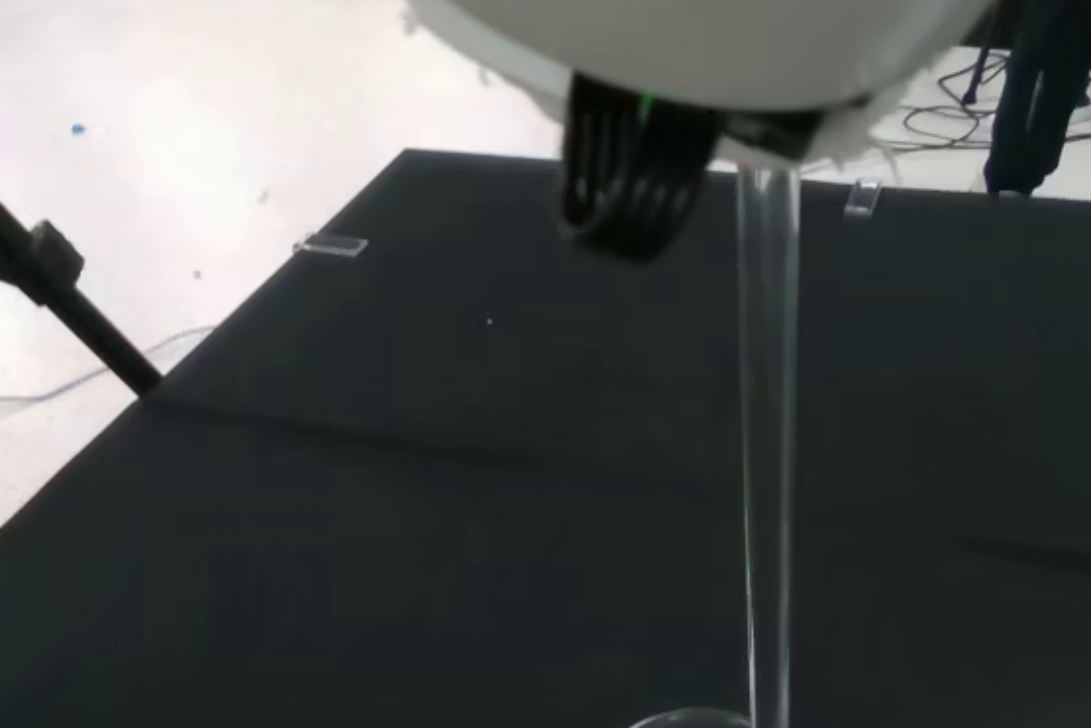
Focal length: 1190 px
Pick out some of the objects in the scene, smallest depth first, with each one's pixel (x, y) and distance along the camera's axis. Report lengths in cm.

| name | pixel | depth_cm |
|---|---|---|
| clear plastic clip | [864, 197] | 78.9 |
| clear plastic clip | [332, 244] | 79.5 |

